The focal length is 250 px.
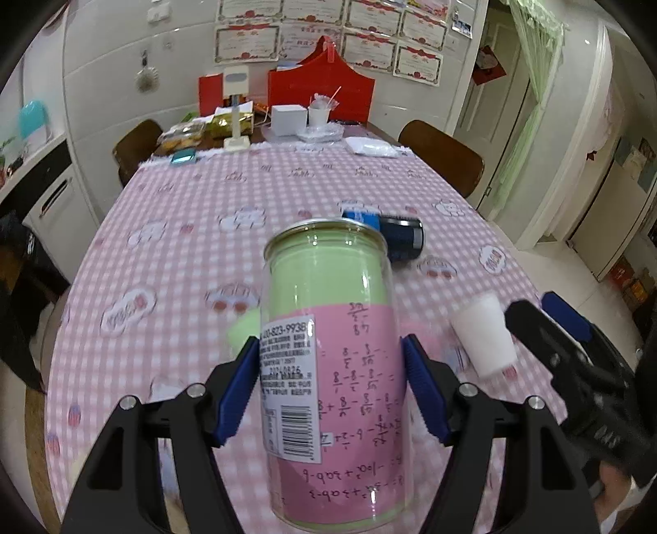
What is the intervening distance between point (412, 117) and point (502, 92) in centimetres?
114.3

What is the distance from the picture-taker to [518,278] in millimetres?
384

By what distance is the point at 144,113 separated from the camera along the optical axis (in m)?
0.721

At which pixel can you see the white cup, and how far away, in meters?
(487, 335), 0.234 meters

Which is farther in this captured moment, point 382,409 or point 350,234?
point 350,234

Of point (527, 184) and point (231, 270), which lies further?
point (527, 184)

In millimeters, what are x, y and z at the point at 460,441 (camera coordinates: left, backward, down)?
(-35, -51, 45)

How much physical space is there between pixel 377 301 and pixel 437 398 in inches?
1.80

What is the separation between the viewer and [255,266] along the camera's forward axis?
1.069 ft

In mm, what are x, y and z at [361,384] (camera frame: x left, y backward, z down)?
(-11, -83, 39)

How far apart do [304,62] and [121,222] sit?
95.1 cm

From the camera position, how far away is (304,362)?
87mm

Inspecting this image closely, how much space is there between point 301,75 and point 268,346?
972 millimetres

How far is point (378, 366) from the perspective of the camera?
8.8 centimetres

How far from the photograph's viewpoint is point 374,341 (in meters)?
0.092

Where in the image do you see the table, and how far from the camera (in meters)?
[197,197], 0.416 meters

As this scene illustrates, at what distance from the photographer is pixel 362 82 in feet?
2.532

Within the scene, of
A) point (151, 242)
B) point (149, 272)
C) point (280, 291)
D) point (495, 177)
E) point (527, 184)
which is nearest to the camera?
point (280, 291)

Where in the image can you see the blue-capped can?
(390, 236)

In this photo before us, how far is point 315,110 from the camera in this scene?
67.3 centimetres
